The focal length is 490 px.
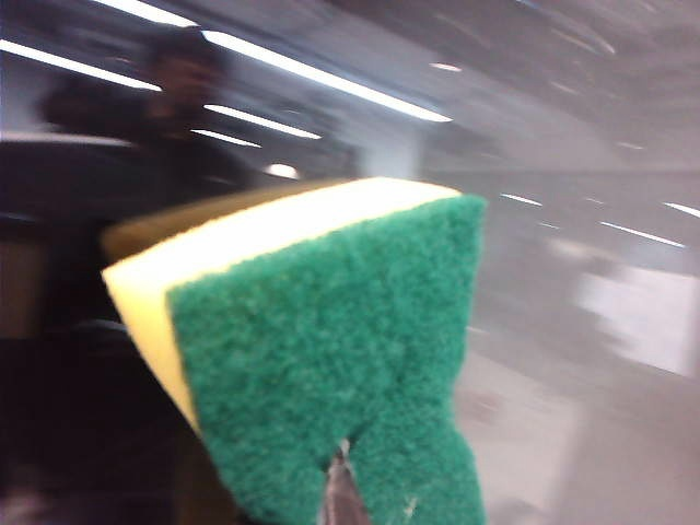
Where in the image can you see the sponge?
[328,350]

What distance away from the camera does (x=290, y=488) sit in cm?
8.0

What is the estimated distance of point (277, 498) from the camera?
7.8cm

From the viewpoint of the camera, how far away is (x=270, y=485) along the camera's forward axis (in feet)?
0.25

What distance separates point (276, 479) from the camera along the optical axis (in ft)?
0.25
